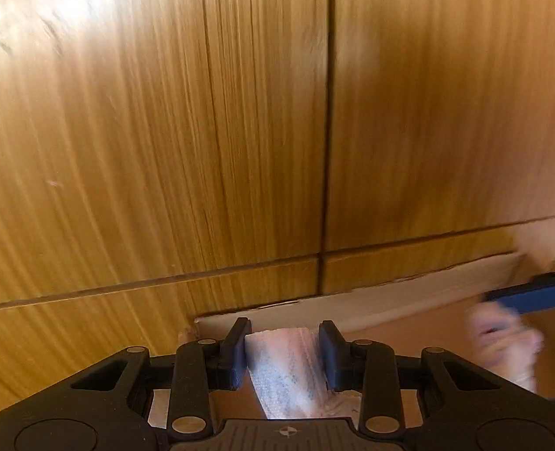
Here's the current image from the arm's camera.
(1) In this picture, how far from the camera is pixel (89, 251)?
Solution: 22.1 cm.
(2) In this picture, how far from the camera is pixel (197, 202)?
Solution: 21.8 cm.
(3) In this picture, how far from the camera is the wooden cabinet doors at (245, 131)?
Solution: 19.5 cm.
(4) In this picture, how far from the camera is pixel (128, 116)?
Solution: 17.5 cm.
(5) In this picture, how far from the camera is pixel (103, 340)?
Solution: 26.6 cm.
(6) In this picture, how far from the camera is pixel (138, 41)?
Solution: 15.0 cm.
